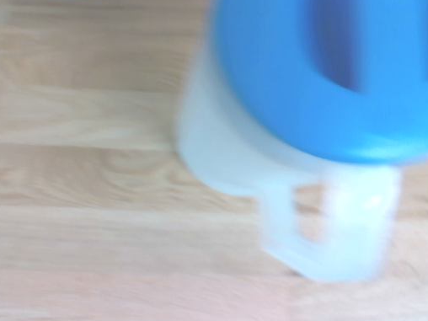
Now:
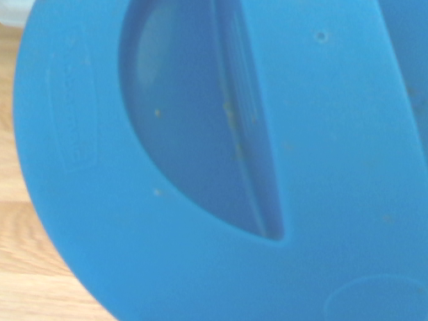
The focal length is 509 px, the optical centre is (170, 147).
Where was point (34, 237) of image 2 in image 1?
[63, 179]
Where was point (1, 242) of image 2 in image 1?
[33, 183]
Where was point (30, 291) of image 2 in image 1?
[59, 226]
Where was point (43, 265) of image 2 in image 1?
[70, 204]
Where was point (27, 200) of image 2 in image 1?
[56, 148]
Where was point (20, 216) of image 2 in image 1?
[50, 161]
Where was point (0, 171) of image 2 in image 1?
[33, 122]
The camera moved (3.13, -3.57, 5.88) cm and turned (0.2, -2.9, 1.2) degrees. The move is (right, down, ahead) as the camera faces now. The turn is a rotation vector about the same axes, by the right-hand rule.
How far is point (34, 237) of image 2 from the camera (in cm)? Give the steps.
In image 1: (63, 179)
Lens distortion: small
With the camera's turn undone = (63, 179) rotated by (-0.2, 2.9, -1.2) degrees = (90, 182)
Shift in x = 90 − 34 = 56 px
Pixels from centre = 90 − 170 = -80 px
Depth = (focal length × move right − pixels from centre × move ahead) ÷ shift = (509 × 3.13 − (-80) × 5.88) ÷ 56 = (1593.17 − (-470.4)) ÷ 56 = 2063.57 ÷ 56 = 36.8 cm
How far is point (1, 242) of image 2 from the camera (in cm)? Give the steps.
In image 1: (33, 183)
Lens distortion: small
With the camera's turn undone = (33, 183) rotated by (-0.2, 2.9, -1.2) degrees = (61, 187)
Shift in x = 61 − 1 = 60 px
Pixels from centre = 61 − 170 = -109 px
Depth = (focal length × move right − pixels from centre × move ahead) ÷ shift = (509 × 3.13 − (-109) × 5.88) ÷ 60 = (1593.17 − (-640.92)) ÷ 60 = 2234.09 ÷ 60 = 37.2 cm
